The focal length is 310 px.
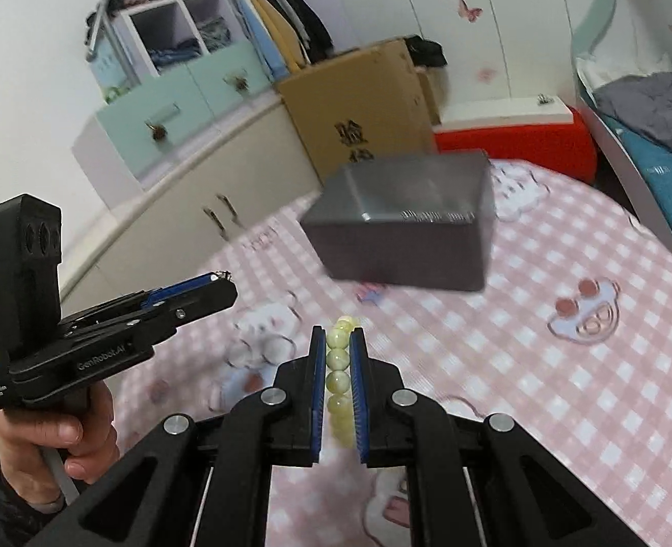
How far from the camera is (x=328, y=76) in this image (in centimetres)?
90.9

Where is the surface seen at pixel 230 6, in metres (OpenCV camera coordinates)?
(-0.435, -1.083, 0.890)

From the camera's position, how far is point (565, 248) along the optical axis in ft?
0.67

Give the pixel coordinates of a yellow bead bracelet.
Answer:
(338, 375)

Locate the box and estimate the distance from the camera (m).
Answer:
[403, 232], 0.206 m

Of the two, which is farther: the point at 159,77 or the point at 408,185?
the point at 159,77

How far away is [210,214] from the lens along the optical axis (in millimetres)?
862

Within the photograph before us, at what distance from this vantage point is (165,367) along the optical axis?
28.7 centimetres

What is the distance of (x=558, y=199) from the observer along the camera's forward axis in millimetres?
238

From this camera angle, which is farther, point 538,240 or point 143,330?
point 538,240

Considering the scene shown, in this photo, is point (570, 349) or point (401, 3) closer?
point (570, 349)

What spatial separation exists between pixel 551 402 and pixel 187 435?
180 millimetres

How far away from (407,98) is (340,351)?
1.06m

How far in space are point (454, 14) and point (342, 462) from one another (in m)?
1.71

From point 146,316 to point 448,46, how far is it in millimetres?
1693

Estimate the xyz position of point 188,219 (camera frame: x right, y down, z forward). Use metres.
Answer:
(-0.411, -0.146, 0.800)

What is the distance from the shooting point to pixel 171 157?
83.2 centimetres

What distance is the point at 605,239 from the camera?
0.19m

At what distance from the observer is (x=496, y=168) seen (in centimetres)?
30.7
